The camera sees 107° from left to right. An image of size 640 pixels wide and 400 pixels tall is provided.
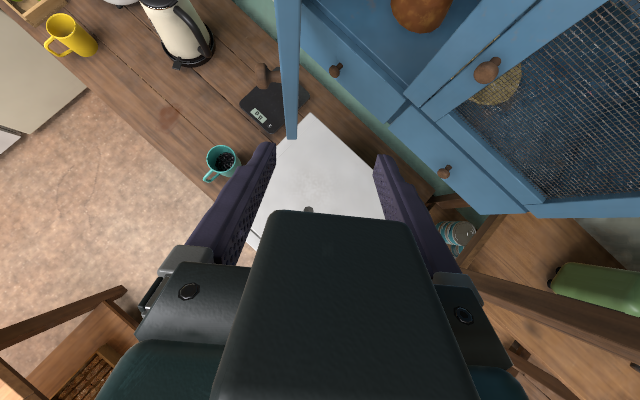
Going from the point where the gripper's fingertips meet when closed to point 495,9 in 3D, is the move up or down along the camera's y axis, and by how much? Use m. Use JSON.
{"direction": "up", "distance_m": 0.132}

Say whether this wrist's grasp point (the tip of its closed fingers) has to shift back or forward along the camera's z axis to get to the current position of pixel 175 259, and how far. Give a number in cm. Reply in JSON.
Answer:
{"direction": "back", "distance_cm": 9.4}

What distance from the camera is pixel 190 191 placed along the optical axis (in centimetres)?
165.2

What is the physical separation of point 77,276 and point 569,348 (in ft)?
7.746

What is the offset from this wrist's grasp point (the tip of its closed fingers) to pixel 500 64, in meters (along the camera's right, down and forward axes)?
(0.170, -0.102, 0.063)

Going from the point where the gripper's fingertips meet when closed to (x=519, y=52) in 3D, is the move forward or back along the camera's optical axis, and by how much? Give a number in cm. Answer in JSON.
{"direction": "forward", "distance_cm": 4.5}

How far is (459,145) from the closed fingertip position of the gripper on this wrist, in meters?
0.277

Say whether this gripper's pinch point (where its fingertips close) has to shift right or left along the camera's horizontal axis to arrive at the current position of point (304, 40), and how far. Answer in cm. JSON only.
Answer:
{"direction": "left", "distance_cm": 3.1}

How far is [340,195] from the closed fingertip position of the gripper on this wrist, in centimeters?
44.7

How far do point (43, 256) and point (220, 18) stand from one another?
6.086 feet

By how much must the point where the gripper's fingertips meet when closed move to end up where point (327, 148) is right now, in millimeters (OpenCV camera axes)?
(15, -106, 451)

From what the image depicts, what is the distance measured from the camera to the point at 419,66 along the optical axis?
357mm

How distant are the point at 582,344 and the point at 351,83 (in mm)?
784

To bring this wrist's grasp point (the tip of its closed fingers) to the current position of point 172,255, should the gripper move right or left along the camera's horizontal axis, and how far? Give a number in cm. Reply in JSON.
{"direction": "left", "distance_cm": 5.0}

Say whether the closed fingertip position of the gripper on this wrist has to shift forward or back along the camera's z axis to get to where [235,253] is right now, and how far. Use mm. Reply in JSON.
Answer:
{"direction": "back", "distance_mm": 73}

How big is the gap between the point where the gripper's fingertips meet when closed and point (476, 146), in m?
0.271

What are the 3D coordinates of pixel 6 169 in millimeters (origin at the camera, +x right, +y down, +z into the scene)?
(-2038, -198, 1541)

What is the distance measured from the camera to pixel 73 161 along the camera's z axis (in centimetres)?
158.8

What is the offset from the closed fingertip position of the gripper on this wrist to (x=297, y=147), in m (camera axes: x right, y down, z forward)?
(-0.062, -0.106, 0.443)

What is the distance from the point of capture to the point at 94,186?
1.589 meters
